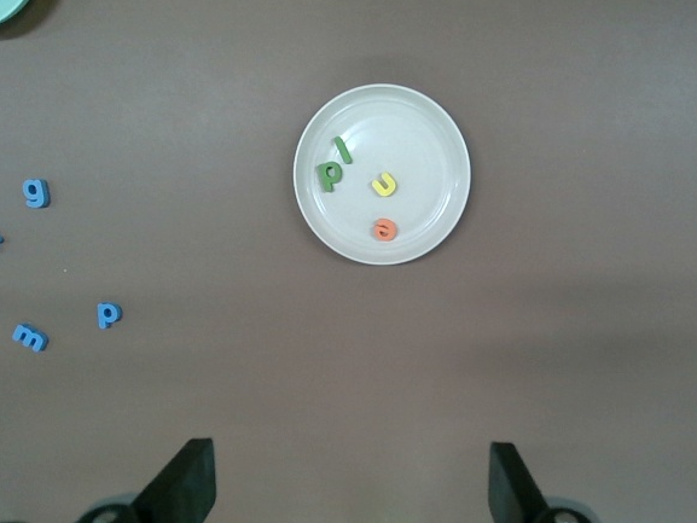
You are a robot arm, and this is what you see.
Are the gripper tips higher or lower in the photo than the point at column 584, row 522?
In the photo, the gripper tips appear higher than the point at column 584, row 522.
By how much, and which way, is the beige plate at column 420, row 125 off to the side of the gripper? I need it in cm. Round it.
About 5cm to the right, I think.
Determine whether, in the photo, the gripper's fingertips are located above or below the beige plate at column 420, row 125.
The gripper's fingertips appear below the beige plate at column 420, row 125 in the photo.
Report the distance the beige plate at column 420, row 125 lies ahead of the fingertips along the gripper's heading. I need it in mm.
Roughly 386mm ahead of the tips.
